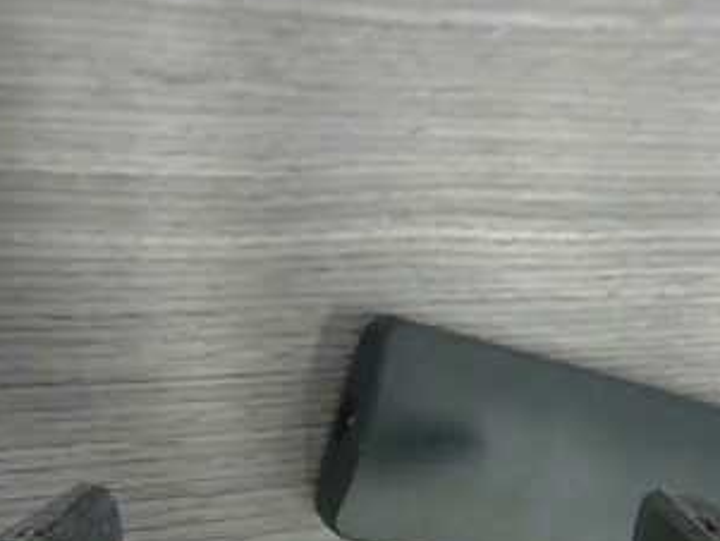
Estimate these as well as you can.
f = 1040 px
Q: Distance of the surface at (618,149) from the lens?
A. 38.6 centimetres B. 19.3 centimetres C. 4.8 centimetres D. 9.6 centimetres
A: B.
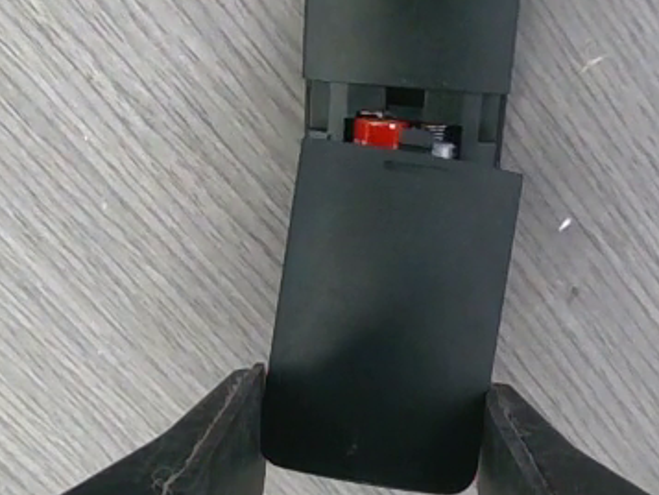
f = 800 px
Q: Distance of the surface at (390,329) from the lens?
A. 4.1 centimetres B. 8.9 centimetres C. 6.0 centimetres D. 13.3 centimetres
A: D.
